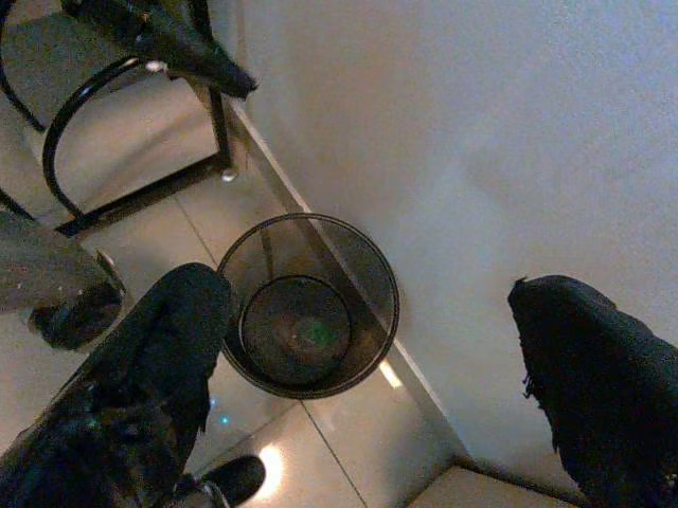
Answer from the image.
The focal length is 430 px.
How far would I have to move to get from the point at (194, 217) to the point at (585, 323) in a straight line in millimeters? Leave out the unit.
772
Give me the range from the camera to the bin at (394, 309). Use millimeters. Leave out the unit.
583
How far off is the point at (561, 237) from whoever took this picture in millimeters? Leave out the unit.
295
